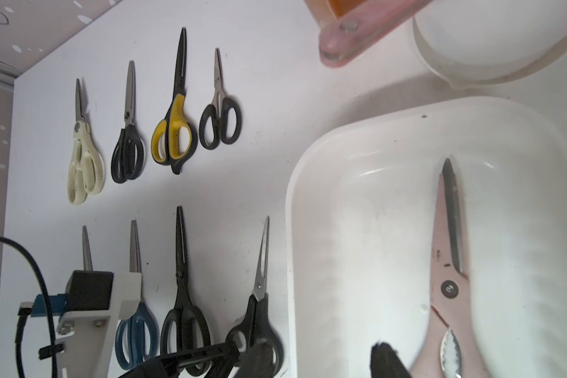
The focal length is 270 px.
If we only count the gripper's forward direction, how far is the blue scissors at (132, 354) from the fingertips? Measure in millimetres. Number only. 147
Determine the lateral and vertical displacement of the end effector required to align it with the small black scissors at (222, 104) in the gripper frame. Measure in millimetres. 107 left; 46 up
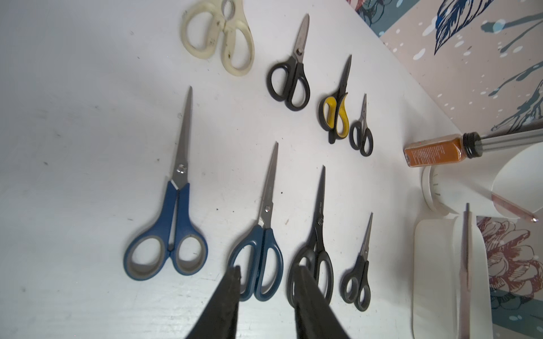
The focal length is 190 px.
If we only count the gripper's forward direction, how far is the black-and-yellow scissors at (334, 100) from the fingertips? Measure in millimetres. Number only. 253
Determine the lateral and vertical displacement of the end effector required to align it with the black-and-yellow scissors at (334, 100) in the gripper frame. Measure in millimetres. 106 right; 38 up
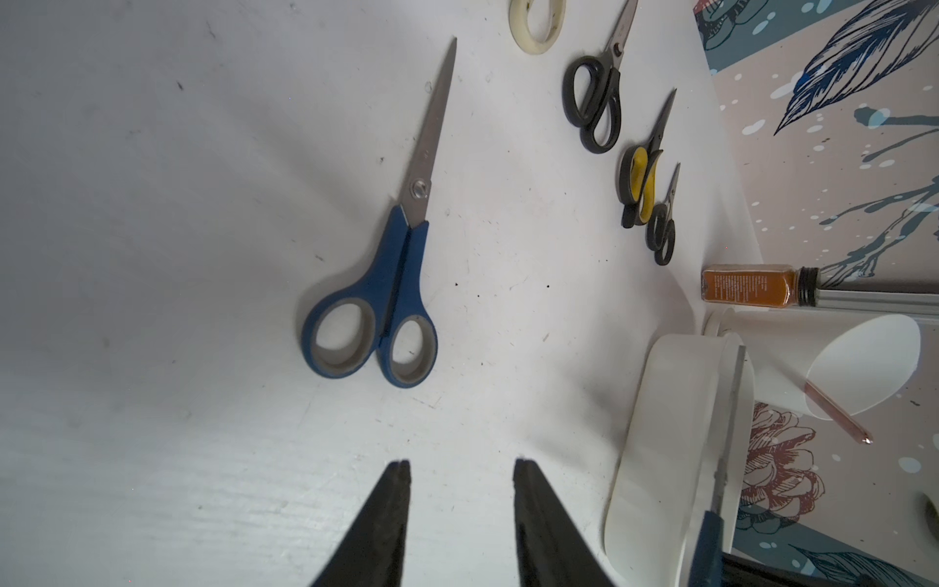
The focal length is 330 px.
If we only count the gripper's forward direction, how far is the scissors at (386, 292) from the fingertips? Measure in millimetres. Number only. 74
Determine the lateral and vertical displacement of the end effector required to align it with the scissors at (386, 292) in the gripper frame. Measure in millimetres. 36 left; 17 up
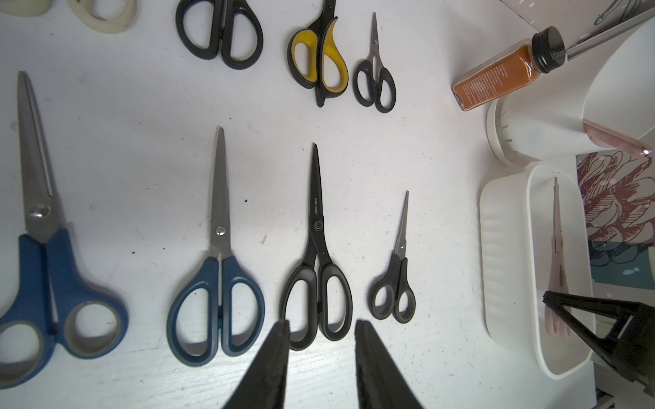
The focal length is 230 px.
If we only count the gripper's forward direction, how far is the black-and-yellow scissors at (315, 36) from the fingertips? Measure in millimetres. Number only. 213
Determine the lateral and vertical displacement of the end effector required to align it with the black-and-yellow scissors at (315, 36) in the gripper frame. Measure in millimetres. 9 left; 122 up
